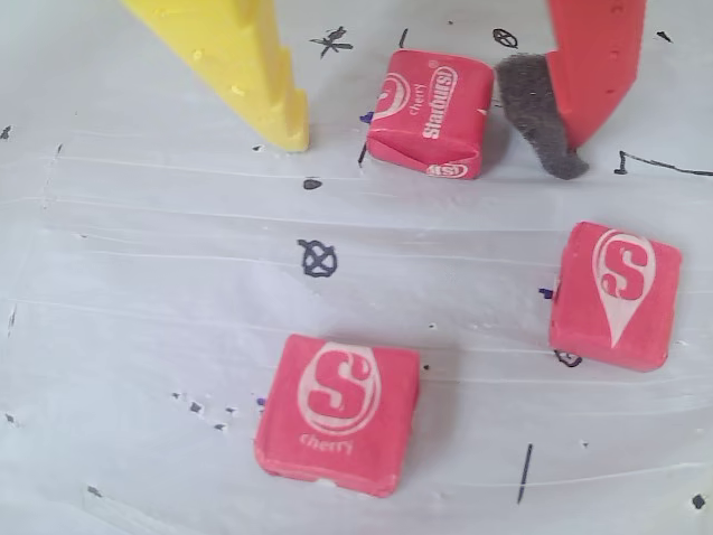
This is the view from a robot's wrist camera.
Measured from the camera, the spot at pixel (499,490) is 3.9 inches away.
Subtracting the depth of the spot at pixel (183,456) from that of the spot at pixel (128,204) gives 0.8 inches.
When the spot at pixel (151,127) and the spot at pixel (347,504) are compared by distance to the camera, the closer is the spot at pixel (347,504).
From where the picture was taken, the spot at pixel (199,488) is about 3.9 inches away.
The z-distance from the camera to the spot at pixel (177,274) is 4.6 inches.
